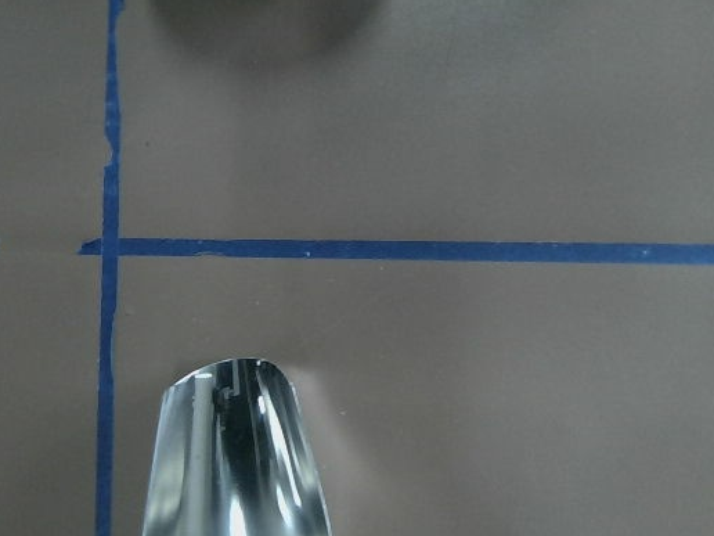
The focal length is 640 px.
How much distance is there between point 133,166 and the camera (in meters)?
0.357

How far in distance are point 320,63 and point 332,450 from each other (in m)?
0.206

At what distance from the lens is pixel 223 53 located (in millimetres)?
352

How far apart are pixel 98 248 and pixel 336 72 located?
0.538ft

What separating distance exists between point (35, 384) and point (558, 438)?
289mm

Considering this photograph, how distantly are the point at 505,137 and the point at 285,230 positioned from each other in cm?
12.4

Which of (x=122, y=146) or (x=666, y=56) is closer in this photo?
(x=666, y=56)

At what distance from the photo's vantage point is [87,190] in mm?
361

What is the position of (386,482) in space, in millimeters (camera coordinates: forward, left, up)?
(332, -16, -113)

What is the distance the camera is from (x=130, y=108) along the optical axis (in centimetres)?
35.8

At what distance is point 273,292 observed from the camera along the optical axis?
34.4 cm

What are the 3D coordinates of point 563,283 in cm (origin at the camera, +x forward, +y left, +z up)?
(32.4, -10.4, -0.8)

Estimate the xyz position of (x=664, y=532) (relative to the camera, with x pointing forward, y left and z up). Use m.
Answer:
(0.314, -0.152, -0.131)

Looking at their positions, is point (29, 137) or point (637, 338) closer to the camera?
point (637, 338)

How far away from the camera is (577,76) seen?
326 millimetres

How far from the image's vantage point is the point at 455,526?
32.7 centimetres

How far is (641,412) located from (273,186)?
8.70 inches

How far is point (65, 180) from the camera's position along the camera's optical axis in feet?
1.190

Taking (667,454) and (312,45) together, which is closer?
(667,454)

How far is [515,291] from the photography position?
0.327m

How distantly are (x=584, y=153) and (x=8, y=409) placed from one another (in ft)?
1.136
